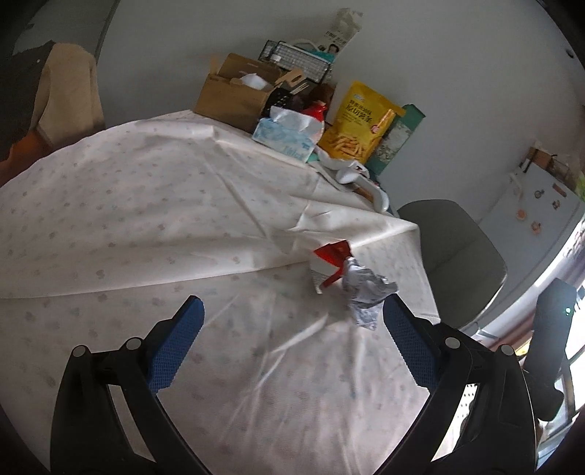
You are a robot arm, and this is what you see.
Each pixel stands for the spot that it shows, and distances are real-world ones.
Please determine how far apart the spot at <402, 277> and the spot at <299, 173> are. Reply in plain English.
Somewhere around 11.4 in.
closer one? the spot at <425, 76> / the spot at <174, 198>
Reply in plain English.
It looks like the spot at <174, 198> is nearer.
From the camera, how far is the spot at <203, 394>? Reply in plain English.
Roughly 4.6 in from the viewpoint.
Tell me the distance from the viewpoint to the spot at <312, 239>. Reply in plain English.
It's about 11.6 in away.
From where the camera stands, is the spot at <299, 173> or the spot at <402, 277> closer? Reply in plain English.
That's the spot at <402, 277>.
